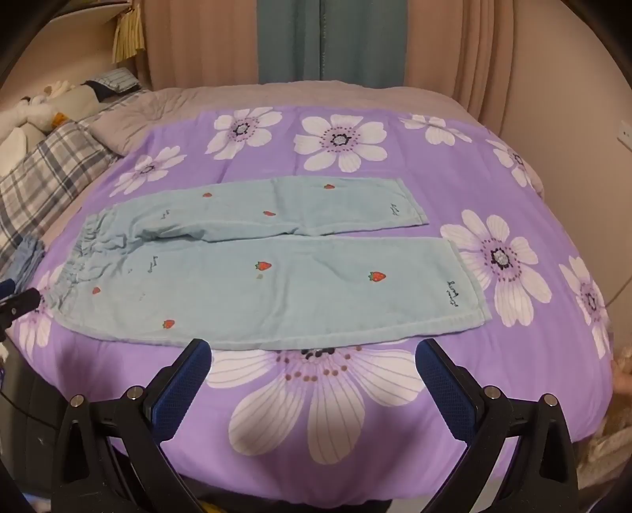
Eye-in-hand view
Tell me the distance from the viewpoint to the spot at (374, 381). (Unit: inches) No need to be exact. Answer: It's roughly 8 in from the lens.
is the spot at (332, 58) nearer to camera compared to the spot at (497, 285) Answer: no
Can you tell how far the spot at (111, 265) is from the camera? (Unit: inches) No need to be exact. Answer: Looks like 12 in.
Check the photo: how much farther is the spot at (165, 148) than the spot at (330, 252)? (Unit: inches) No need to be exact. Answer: Estimated 11 in.
